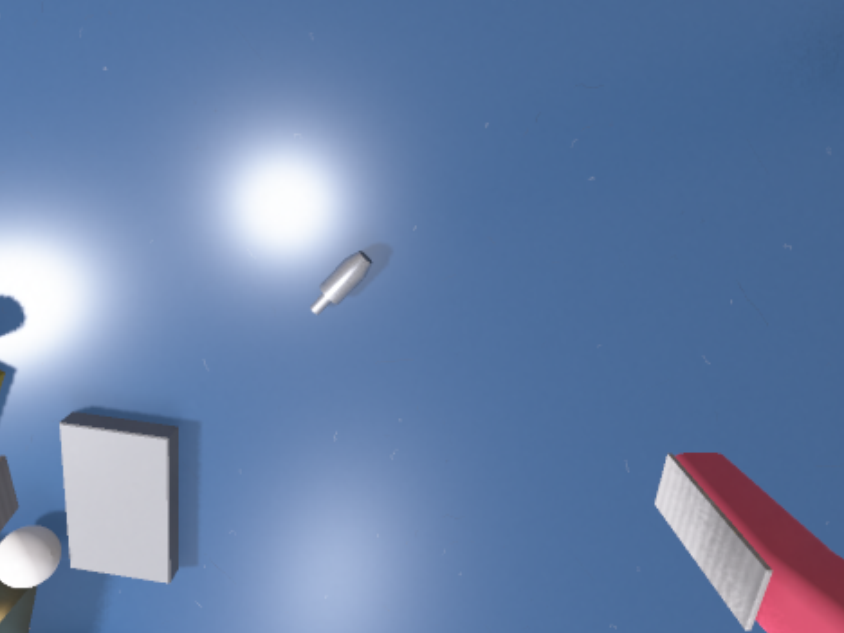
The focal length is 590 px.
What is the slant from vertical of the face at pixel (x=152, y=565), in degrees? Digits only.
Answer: 90
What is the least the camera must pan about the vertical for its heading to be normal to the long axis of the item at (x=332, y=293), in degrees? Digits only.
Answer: 45
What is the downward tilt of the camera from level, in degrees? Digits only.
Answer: 72
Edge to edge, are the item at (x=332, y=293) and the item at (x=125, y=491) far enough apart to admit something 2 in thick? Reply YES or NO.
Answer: YES
